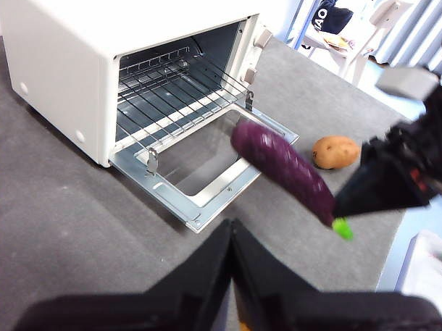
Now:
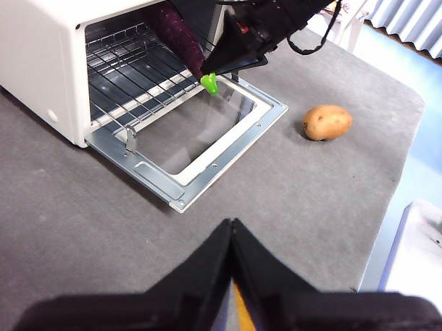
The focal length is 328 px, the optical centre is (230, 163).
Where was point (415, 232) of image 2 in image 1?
[421, 263]
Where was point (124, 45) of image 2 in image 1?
[148, 73]
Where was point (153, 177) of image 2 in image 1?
[171, 198]
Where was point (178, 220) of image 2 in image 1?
[193, 241]
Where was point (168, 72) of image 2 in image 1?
[187, 100]
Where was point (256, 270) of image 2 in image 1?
on the gripper
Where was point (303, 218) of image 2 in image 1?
[313, 244]
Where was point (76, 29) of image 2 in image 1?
[113, 59]
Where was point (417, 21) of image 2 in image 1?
[420, 58]
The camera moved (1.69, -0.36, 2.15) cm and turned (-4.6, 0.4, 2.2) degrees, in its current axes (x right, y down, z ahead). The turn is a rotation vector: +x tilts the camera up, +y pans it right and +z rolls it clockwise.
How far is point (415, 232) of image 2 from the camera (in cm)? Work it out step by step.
Same point in image 1: (421, 263)
Lens distortion: small
With the camera's turn undone = (421, 263) rotated by (4.6, -0.4, -2.2) degrees = (417, 227)
Parallax in y = 227 - 232 = -5 px, too small to triangulate
Estimated depth ~ 52.0 cm
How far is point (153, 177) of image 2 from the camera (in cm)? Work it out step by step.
Same point in image 1: (171, 198)
Lens distortion: small
With the camera's turn undone = (171, 198) rotated by (4.6, -0.4, -2.2) degrees = (170, 174)
Parallax in x = 170 - 153 = 17 px
Pixels from centre = 170 - 230 = -60 px
Depth = (focal length * move right - pixels from centre * move ahead) / parallax = (328 * 1.69 - (-60) * 2.15) / 17 = (554.32 - (-129)) / 17 = 683.32 / 17 = 40.2 cm
